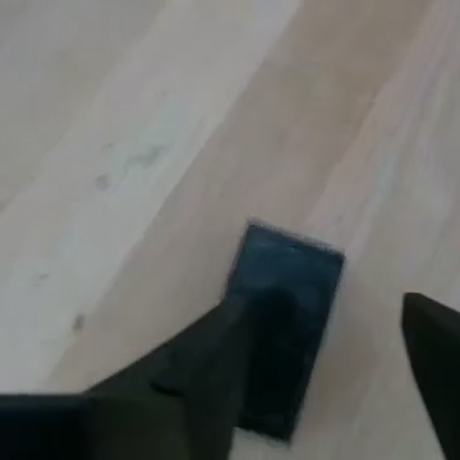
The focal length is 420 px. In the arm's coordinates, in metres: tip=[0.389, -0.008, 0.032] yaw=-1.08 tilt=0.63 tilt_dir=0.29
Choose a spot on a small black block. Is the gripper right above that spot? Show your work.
Small black block: pixel (283, 325)
Where the gripper would land: (315, 310)
Gap right in the image ≈ -0.010 m
Gap up in the image ≈ -0.004 m
Image right, in the arm's axes = (cos(yaw), sin(yaw)) = (cos(-1.08), sin(-1.08)) = (0.471, -0.882)
Image up, in the arm's axes = (-sin(yaw), cos(yaw)) = (0.882, 0.471)
Move = gap right · image right + gap up · image up = -0.010 · (0.471, -0.882) + (-0.004) · (0.882, 0.471) = (-0.008, 0.007) m
Goal = tip + move = (0.389, -0.008) + (-0.008, 0.007) = (0.381, -0.001) m
Distance to move = √((-0.008)² + 0.007²) = 0.011 m
Lined up (within 0.02 m)? 0.011 < 0.02, so yes
